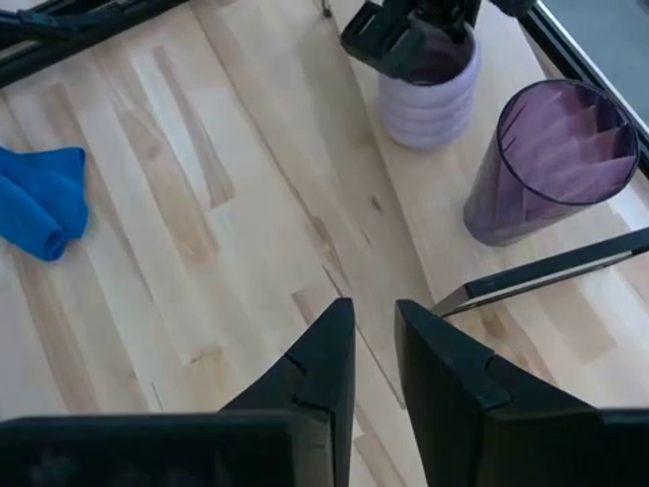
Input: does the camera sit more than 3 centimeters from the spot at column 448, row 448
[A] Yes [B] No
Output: A
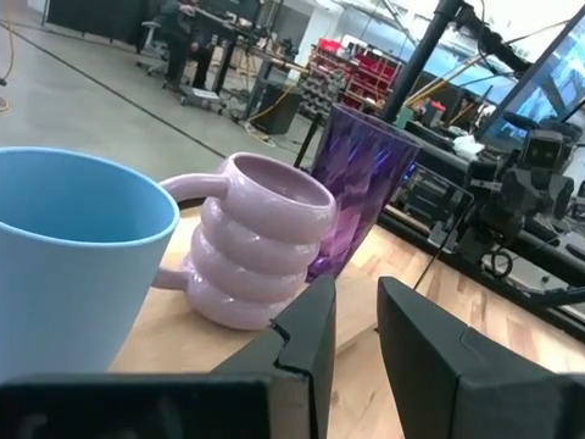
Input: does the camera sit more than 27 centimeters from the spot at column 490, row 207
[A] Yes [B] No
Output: A
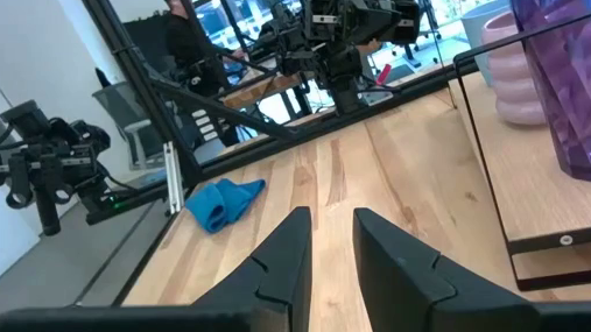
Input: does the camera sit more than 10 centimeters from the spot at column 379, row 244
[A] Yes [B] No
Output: B
